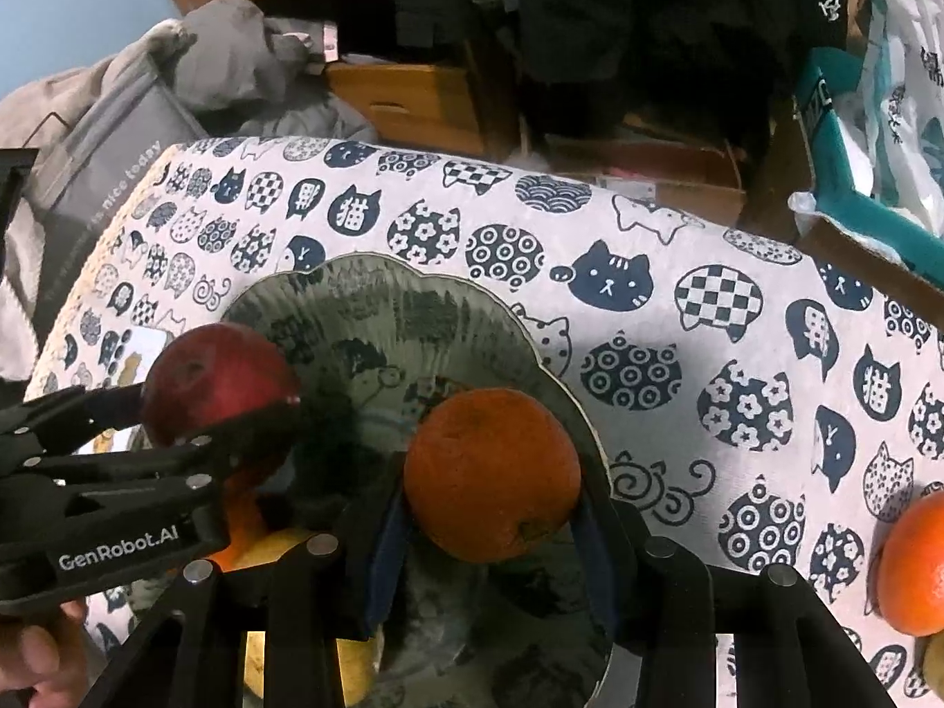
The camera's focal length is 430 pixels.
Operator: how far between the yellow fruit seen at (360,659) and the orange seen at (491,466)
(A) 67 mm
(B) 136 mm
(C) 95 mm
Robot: C
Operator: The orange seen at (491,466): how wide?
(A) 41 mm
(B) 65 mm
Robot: A
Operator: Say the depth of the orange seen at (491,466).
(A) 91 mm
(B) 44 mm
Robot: A
